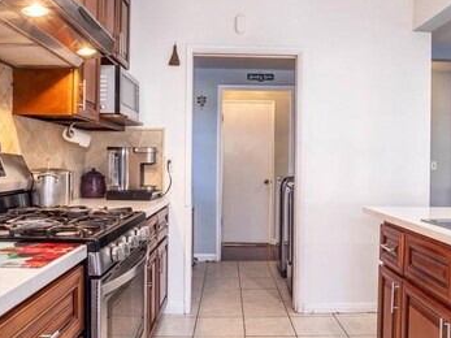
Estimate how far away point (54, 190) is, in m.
2.195
